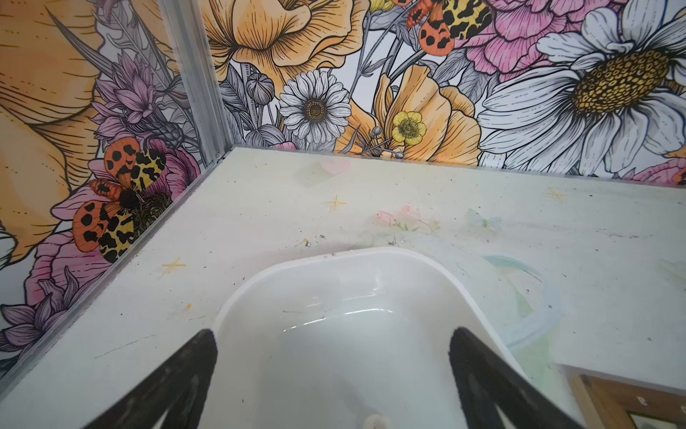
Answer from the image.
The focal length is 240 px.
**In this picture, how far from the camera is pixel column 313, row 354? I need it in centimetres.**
It's about 18.5 centimetres away.

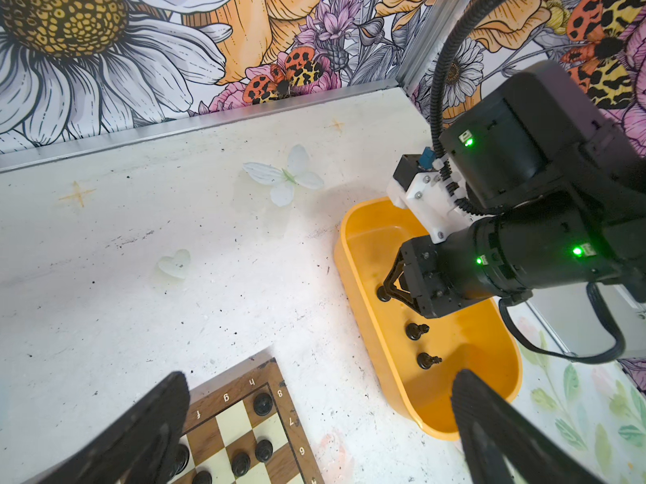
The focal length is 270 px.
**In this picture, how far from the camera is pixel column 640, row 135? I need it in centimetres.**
It's about 37.8 centimetres away.

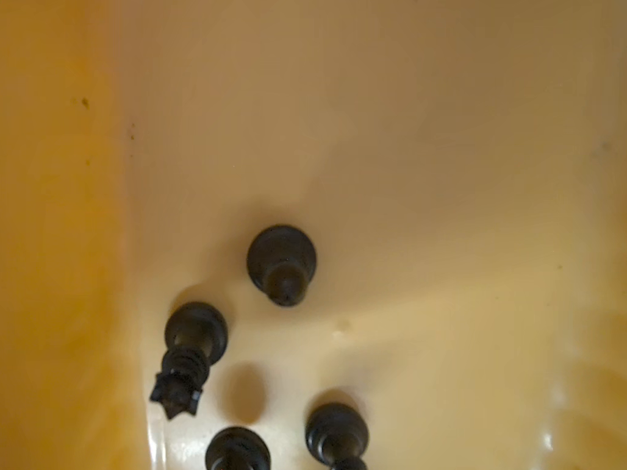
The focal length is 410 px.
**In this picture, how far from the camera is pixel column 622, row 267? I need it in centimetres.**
It's about 13.2 centimetres away.

